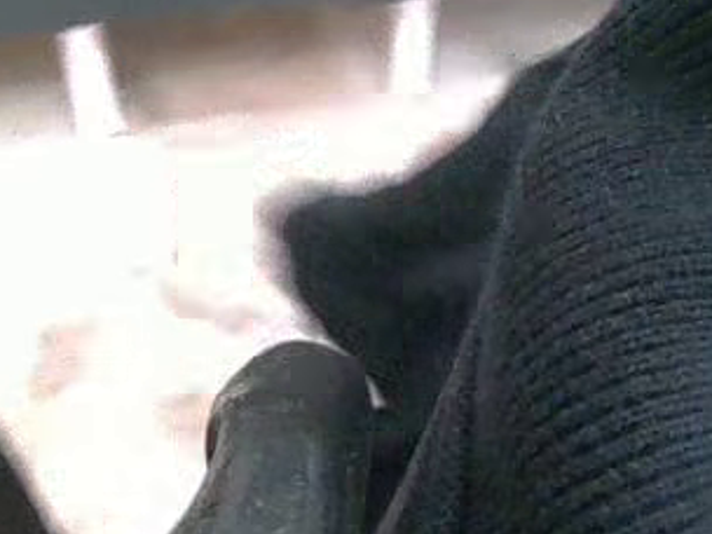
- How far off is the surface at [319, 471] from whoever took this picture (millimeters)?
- ~69 millimeters.
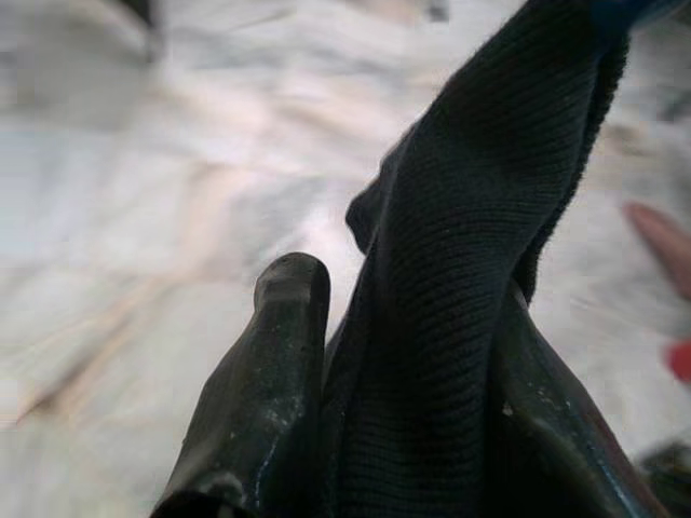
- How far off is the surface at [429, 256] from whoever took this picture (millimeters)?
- ~62 millimeters.
